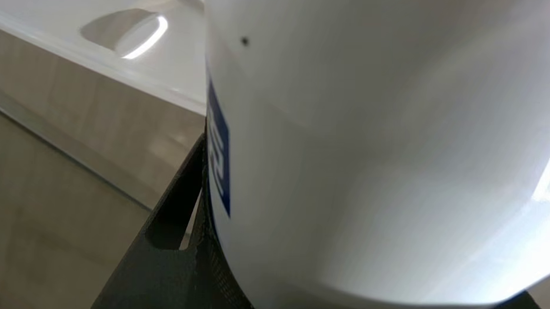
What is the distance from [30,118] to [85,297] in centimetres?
38.6

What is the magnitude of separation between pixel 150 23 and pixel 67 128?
0.515 meters

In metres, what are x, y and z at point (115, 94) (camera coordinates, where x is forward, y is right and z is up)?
(0.619, -0.265, 0.100)

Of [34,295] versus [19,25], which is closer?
[19,25]

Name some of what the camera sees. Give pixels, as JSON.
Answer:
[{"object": "bottle", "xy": [391, 156]}]

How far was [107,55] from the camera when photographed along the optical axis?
258 millimetres

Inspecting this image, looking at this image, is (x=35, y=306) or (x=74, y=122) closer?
(x=74, y=122)

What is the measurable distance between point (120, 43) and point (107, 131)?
0.437 m

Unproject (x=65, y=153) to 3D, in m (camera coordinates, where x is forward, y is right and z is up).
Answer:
(0.671, -0.380, 0.002)

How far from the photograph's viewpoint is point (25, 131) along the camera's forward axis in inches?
26.45

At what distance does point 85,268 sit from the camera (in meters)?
0.756

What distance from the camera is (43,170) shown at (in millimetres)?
696

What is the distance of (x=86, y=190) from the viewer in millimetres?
687

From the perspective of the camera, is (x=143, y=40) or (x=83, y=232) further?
(x=83, y=232)

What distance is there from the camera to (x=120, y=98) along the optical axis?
61.9 centimetres

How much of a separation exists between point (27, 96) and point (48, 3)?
0.507m

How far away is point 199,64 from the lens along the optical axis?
9.78 inches

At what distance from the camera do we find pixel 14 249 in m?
0.794
